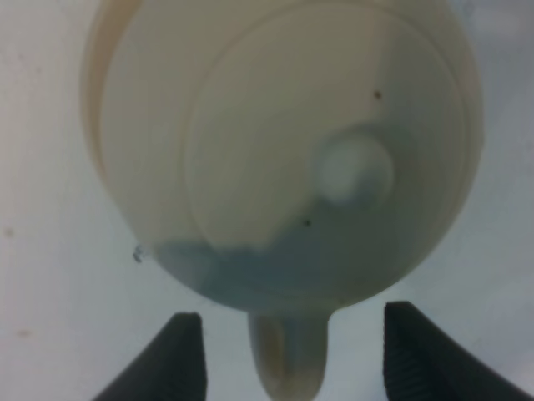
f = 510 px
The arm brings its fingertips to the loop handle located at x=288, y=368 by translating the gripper 1 cm right, 5 cm down and 4 cm forward.
